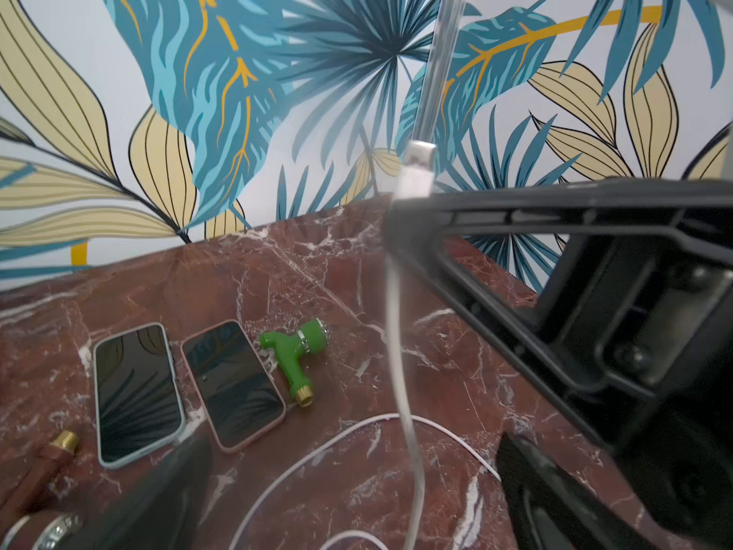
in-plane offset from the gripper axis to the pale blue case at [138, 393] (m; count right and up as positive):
(-0.232, -0.170)
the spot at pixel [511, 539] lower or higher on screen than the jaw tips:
lower
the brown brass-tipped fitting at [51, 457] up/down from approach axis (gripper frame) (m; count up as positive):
-0.171
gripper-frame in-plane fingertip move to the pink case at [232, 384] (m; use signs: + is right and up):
(-0.139, -0.179)
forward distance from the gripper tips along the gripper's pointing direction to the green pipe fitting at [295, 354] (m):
0.234
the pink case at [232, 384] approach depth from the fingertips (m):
0.200
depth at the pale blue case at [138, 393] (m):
0.332
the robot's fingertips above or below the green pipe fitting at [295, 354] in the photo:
below
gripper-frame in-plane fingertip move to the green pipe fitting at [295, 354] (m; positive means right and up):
(-0.071, -0.167)
